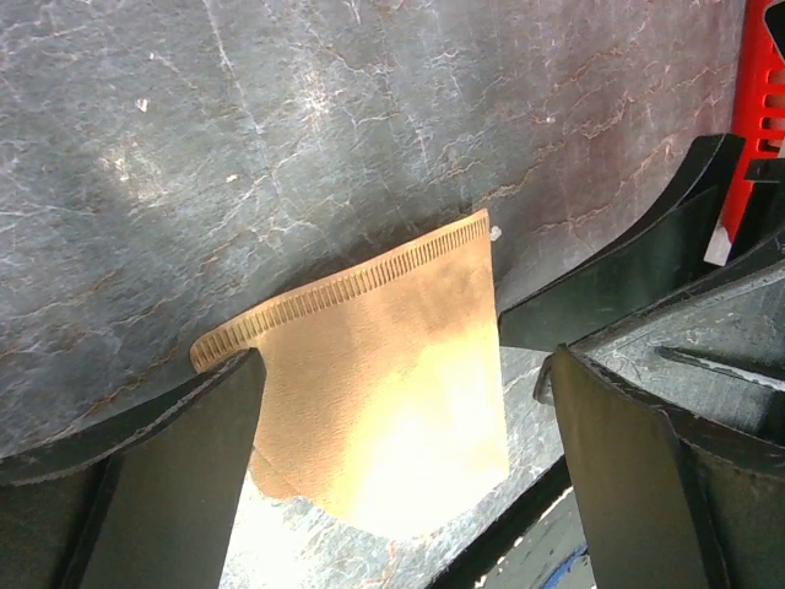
Operator: Estimate the camera's range to the brown filter at 380,442.
Robot: 18.9 centimeters.
Operator: Side offset from my fingertips to the brown filter at 380,442?
Robot: Left by 1.0 centimeters.
